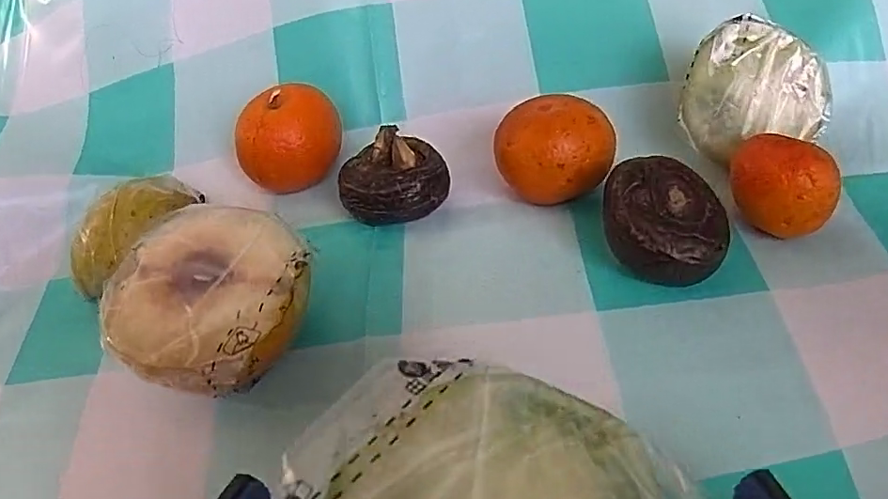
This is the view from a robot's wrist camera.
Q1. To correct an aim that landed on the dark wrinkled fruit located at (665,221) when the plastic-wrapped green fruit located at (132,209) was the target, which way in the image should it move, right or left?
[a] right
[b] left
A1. b

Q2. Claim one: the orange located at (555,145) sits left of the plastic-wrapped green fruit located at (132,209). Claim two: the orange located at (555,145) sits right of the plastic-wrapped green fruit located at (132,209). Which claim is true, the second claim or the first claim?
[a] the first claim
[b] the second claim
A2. b

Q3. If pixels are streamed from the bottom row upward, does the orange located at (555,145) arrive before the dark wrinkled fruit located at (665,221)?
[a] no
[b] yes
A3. a

